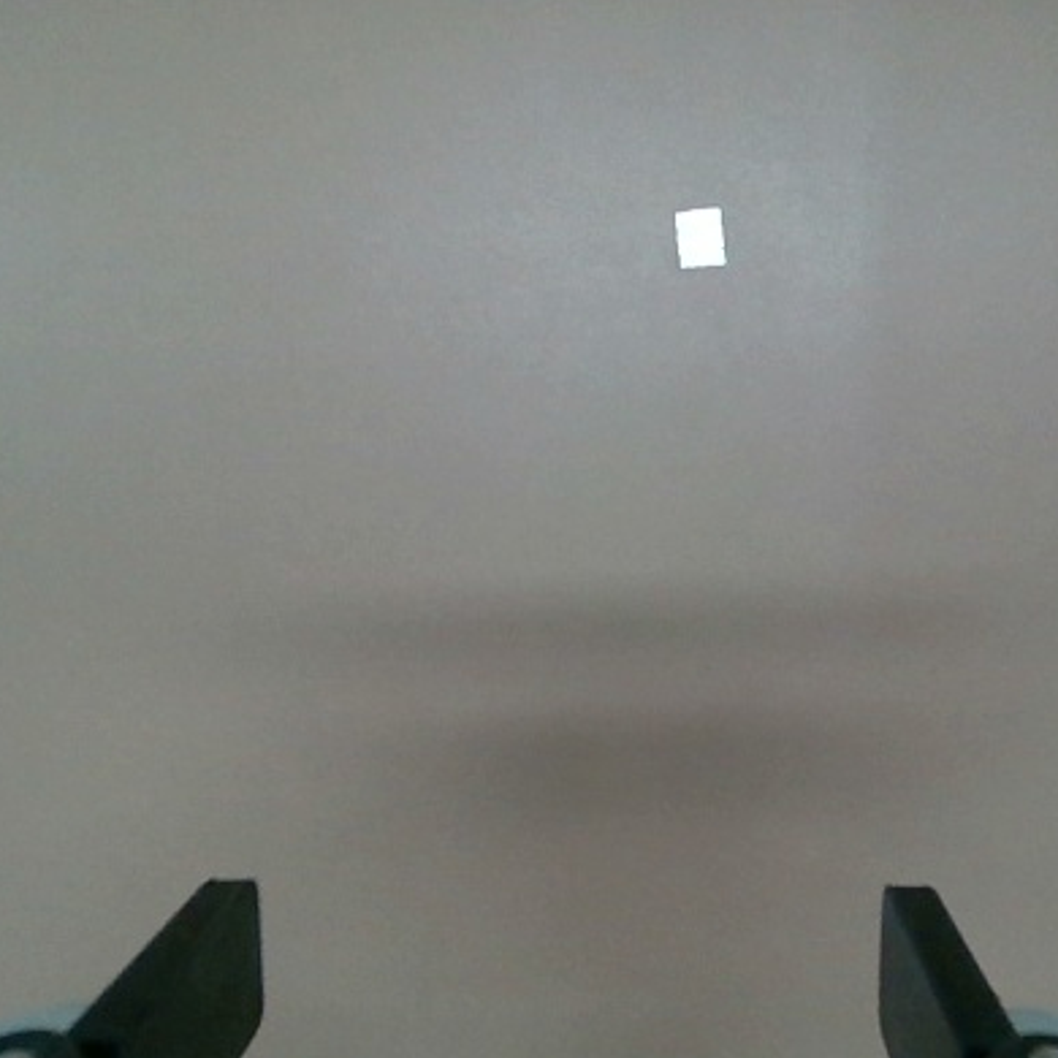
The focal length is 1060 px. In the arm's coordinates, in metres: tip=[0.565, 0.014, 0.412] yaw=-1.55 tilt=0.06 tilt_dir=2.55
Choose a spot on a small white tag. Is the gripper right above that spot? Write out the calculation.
Small white tag: at (695, 226)
Where the gripper would land: (650, 514)
Offset right in the picture ≈ 0.027 m
Offset up in the picture ≈ 0.153 m
Picture right, in the arm's axes = (cos(yaw), sin(yaw)) = (cos(-1.55), sin(-1.55)) = (0.021, -1.000)
Picture up, in the arm's axes = (-sin(yaw), cos(yaw)) = (1.000, 0.021)
Move = offset right * picture right + offset up * picture up = 0.027 * (0.021, -1.000) + 0.153 * (1.000, 0.021) = (0.154, -0.024) m
Target = tip + move = (0.565, 0.014) + (0.154, -0.024) = (0.719, -0.010) m
Length of the move = sqrt(0.154^2 + (-0.024)^2) = 0.156 m
Lined up (within 0.02 m)? 0.156 >= 0.02, so no
